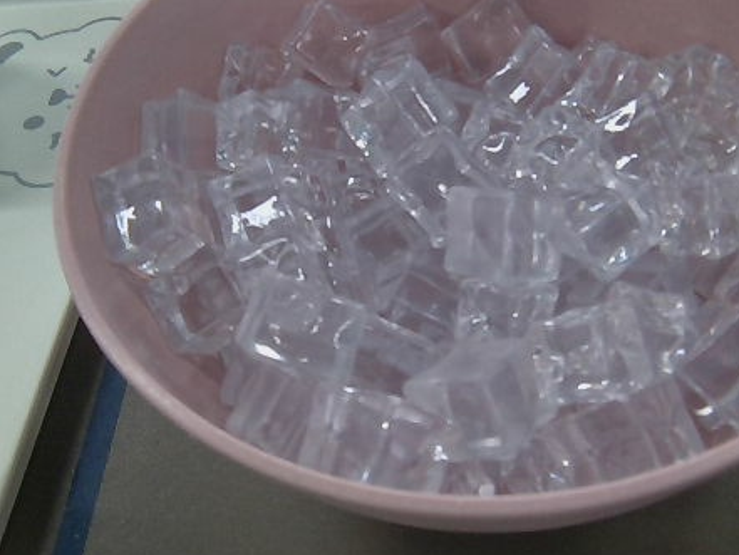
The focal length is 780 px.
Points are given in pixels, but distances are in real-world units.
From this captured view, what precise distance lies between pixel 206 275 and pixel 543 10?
14.3cm

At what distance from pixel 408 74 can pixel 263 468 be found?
0.436 ft

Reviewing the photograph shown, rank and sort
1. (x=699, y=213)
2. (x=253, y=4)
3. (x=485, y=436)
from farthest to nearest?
1. (x=253, y=4)
2. (x=699, y=213)
3. (x=485, y=436)

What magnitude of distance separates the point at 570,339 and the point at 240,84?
5.24 inches

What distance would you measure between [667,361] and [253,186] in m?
0.111

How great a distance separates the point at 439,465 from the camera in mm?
155

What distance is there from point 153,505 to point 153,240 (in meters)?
0.092

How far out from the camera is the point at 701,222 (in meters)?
0.191

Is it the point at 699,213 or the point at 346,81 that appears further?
the point at 346,81

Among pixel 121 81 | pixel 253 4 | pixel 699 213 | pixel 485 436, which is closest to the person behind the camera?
pixel 485 436

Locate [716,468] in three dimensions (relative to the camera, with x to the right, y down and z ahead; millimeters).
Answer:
(57, 32, 127)

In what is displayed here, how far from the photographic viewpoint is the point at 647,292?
17.9 cm

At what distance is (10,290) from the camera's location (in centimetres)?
29.4

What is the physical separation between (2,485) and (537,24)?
22.3 cm

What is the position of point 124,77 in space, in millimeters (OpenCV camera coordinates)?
(-67, -54, 216)

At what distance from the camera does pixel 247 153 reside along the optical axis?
0.707ft

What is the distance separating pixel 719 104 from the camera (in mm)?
215

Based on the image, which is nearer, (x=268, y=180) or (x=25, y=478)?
(x=268, y=180)

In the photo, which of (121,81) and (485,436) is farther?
(121,81)

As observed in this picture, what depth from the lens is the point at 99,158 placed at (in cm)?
20.3

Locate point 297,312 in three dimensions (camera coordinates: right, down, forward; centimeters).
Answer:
(-1.6, 0.8, 17.6)

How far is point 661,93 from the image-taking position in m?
0.229

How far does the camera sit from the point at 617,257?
0.193 m
